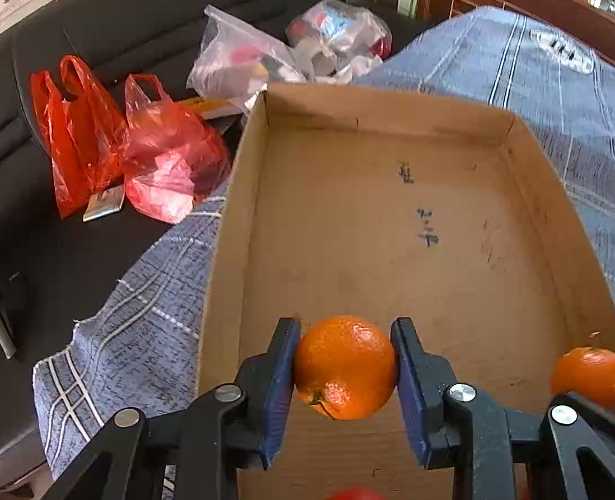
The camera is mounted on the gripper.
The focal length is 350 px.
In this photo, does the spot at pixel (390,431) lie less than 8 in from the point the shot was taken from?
Yes
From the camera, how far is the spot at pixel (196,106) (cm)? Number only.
74.2
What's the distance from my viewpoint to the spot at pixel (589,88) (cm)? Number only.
32.9
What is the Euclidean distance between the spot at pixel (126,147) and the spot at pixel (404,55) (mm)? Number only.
527
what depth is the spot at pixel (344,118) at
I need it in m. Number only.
0.243
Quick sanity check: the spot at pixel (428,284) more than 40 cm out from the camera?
No
